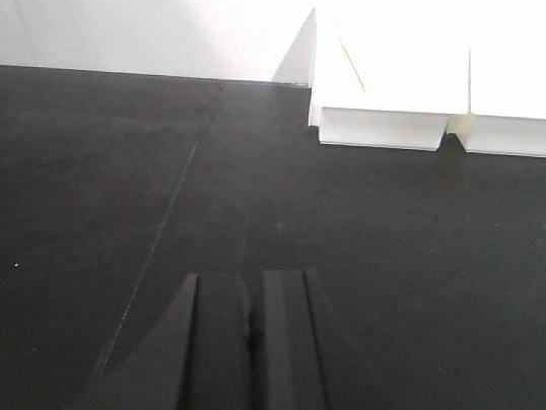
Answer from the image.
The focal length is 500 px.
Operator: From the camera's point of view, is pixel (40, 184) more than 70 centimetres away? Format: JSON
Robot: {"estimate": false}
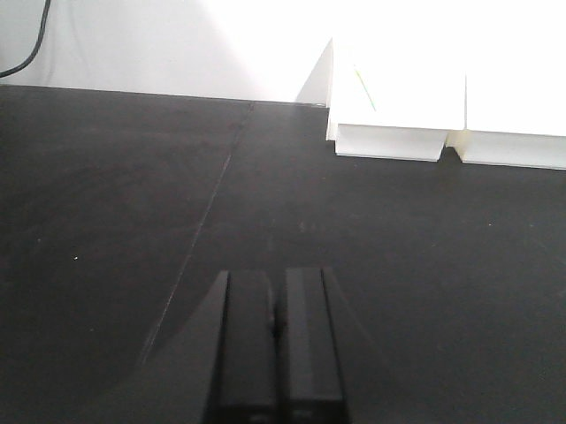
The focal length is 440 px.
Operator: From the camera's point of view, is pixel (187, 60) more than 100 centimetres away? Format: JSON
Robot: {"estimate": false}
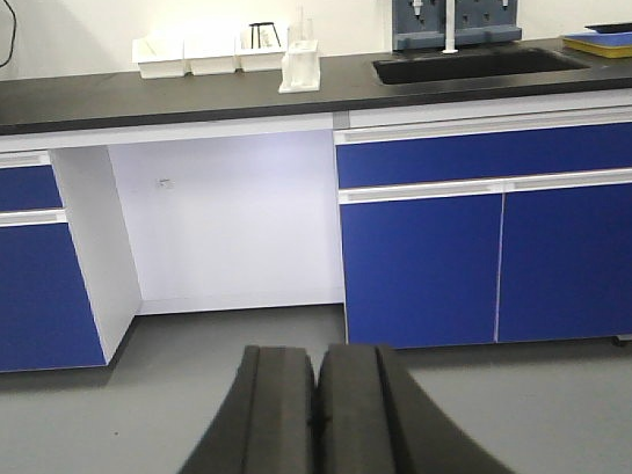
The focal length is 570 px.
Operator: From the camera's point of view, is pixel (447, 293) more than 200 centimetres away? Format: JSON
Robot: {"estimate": false}
